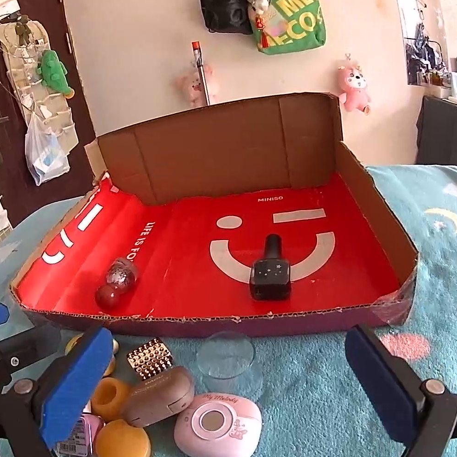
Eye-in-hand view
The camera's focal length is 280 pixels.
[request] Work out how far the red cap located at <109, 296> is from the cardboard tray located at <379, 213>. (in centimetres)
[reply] Approximately 25.7 cm
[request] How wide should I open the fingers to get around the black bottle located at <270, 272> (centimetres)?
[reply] Approximately 3.4 cm
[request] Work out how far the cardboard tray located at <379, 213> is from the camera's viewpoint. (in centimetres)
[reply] Approximately 21.4 cm
